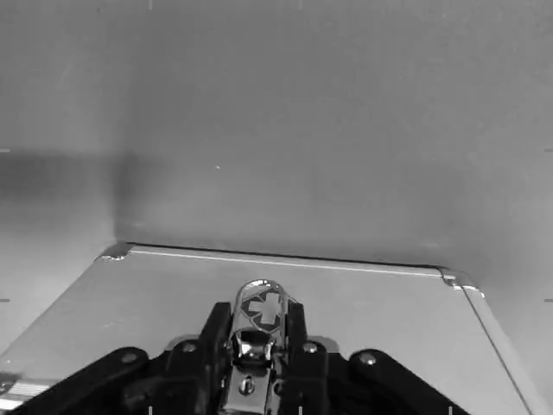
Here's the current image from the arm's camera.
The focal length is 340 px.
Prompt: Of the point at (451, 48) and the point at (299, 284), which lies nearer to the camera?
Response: point at (451, 48)

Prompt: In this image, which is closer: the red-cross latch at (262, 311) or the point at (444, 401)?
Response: point at (444, 401)

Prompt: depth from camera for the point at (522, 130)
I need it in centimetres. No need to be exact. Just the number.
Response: 18

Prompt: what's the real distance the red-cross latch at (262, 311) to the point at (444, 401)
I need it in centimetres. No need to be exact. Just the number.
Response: 9

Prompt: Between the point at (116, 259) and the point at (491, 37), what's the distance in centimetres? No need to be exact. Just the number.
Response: 25

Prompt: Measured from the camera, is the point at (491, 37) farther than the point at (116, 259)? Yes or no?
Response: no

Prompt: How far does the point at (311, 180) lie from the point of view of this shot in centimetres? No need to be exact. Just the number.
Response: 21

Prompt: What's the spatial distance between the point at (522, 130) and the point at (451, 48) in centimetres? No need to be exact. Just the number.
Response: 6

